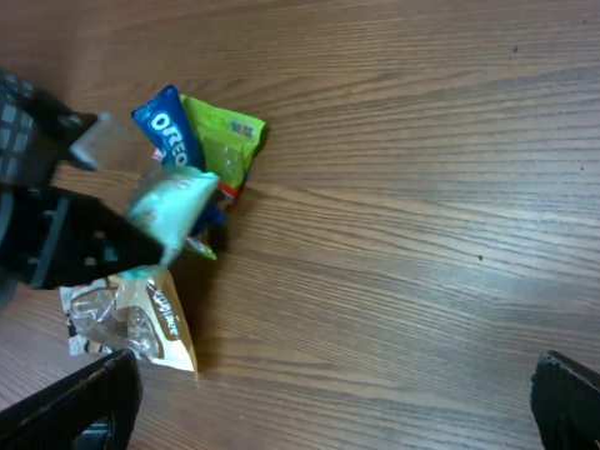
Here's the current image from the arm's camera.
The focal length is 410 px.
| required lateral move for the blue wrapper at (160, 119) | left |
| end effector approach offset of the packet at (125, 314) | 28.1 cm |
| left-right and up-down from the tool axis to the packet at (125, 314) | left 22.6 cm; down 19.8 cm |
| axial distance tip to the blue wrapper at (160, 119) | 35.9 cm |
